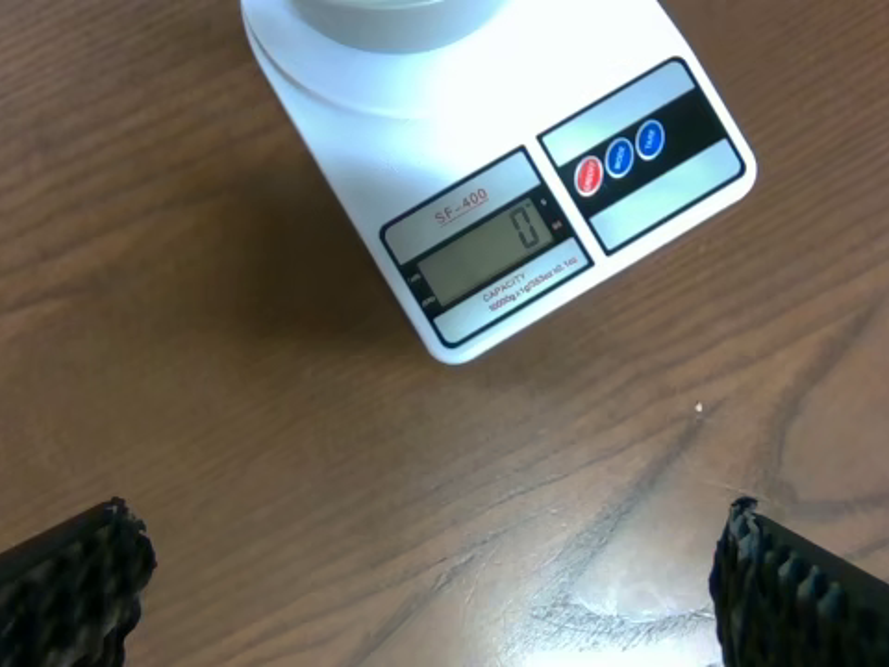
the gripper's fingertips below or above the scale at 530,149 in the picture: below
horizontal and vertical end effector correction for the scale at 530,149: right by 3.8cm, up by 3.3cm
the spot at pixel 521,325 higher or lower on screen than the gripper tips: higher
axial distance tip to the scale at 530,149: 17.4cm
